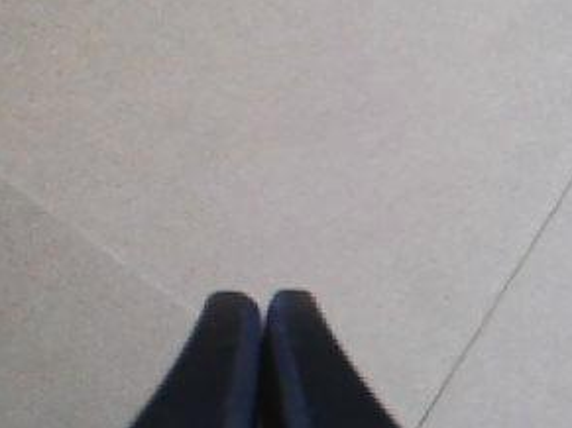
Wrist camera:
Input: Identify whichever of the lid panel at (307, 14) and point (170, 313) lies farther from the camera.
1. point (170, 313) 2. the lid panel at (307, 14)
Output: 2
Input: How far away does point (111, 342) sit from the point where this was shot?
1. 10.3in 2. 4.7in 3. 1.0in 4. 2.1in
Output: 1
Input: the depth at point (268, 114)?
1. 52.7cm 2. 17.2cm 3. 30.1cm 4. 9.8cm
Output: 3
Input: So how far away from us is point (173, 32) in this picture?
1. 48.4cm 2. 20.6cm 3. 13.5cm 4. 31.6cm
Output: 4
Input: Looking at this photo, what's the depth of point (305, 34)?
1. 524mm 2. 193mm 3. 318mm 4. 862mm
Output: 3
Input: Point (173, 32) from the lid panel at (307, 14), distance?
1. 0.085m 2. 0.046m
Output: 2
